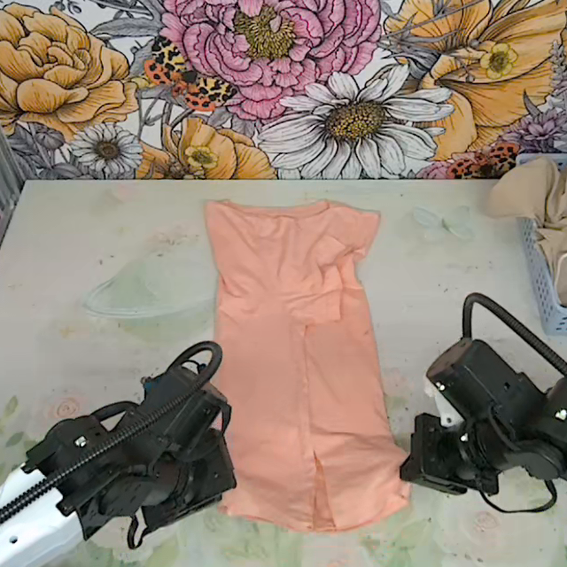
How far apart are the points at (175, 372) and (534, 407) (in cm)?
32.7
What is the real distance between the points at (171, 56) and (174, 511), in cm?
70.3
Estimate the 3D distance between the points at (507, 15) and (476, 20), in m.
0.046
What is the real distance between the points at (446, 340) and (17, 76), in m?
0.811
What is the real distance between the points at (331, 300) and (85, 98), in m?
0.537
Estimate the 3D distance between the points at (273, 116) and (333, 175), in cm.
18.5
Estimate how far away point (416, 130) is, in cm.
118.3
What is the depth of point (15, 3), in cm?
100.3
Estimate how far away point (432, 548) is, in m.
0.846
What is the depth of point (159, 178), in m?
1.260
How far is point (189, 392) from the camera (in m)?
0.583
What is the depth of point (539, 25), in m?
1.038
